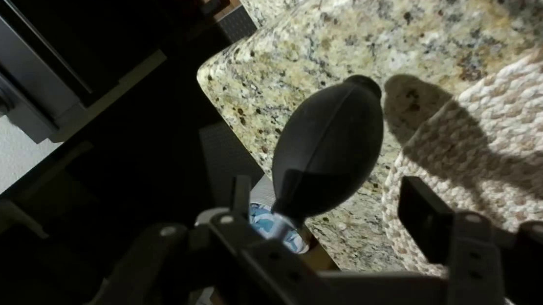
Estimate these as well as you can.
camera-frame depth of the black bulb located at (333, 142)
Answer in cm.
Its depth is about 16.4 cm.

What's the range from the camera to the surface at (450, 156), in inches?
Looks like 9.9 in.

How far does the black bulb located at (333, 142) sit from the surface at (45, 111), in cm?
Somewhere around 115.8 cm.

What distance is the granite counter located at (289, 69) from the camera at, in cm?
27.0 cm, roughly.

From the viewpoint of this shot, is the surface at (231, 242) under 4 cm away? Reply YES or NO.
NO.

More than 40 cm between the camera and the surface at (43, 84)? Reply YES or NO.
YES.

